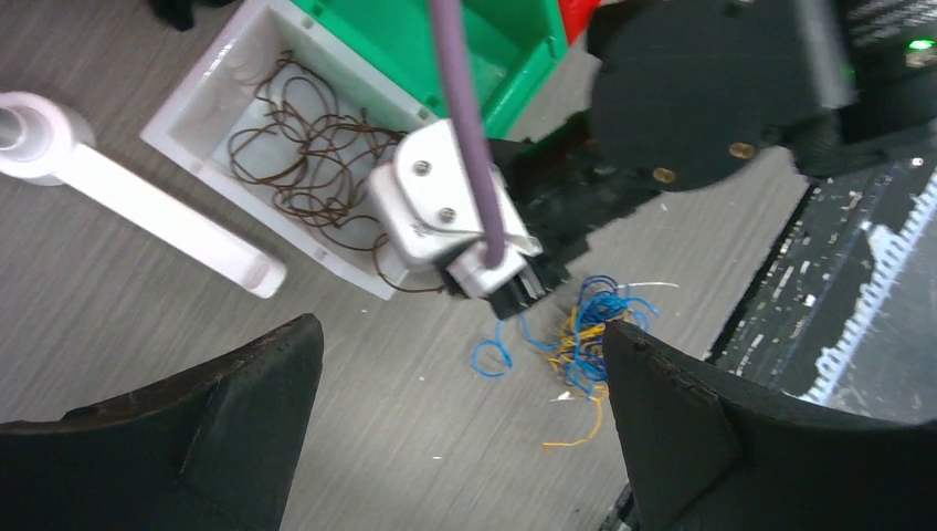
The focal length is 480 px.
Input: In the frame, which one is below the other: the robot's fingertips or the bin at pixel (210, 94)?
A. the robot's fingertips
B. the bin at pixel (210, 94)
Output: A
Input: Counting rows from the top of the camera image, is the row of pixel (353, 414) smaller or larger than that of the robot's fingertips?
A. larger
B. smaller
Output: A
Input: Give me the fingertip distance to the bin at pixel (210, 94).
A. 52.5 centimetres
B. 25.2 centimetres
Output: B
